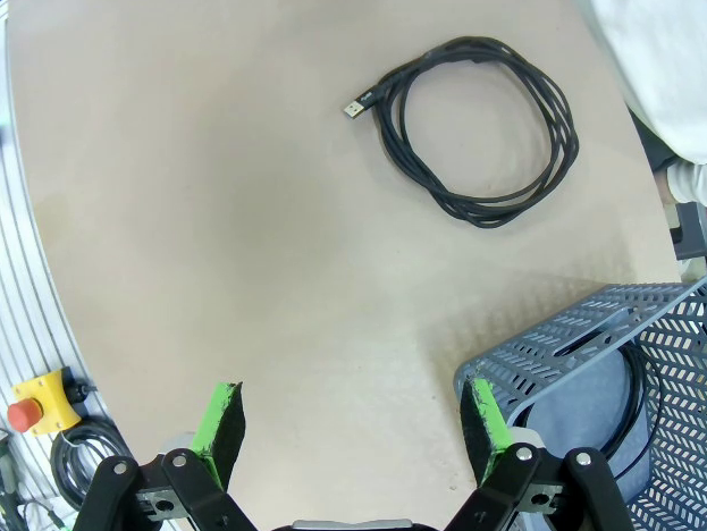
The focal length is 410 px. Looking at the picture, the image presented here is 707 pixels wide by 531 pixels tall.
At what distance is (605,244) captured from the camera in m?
0.351

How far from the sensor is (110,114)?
308mm

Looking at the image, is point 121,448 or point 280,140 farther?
point 121,448

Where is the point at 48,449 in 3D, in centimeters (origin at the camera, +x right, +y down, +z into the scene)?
(-44.4, 26.4, 43.4)

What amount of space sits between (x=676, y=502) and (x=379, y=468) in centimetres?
35.7

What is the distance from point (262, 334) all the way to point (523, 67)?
32.1 centimetres

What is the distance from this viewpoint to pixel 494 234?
340 mm

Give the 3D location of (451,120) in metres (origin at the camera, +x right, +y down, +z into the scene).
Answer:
(0.084, -0.126, 0.335)

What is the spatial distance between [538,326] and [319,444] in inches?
8.59

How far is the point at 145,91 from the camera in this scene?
311 mm

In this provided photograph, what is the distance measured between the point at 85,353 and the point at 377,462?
0.923ft

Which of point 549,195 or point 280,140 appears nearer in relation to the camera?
point 280,140

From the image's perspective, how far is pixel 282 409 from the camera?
32.7 centimetres

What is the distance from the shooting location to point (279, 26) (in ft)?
1.050

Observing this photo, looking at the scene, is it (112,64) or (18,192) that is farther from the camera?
(18,192)

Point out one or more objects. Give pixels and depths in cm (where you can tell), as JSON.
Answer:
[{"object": "red button", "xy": [24, 415], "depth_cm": 34.7}, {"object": "cable", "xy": [640, 386]}]

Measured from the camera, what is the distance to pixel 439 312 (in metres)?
0.337

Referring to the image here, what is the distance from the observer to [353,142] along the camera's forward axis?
0.328 meters
